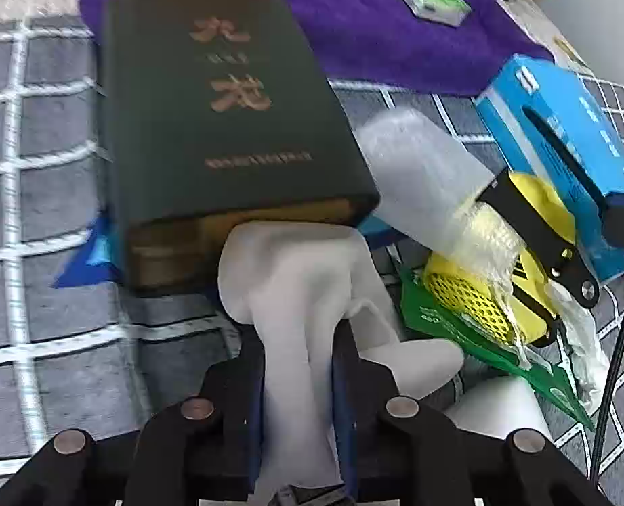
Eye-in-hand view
Operator: Depth reading at pixel x=621, y=55?
Robot: Roughly 507 millimeters
Operator: What depth does the camera see pixel x=383, y=385 at?
Robot: Roughly 92 millimeters
Operator: How far does the camera sit from pixel x=411, y=314?
Robot: Roughly 155 millimeters
Operator: Estimate how far pixel x=198, y=410 lies from pixel x=383, y=385 in the physical scene.
Robot: Roughly 41 millimeters
Operator: i need the depth for pixel x=127, y=80
Robot: Roughly 109 millimeters
Operator: Is the separation between pixel x=198, y=410 and the camera under 100 millimeters? Yes or no?
Robot: Yes
Operator: Hey, which is nearer the camera, pixel x=425, y=188 or pixel x=93, y=376?
Robot: Pixel x=93, y=376
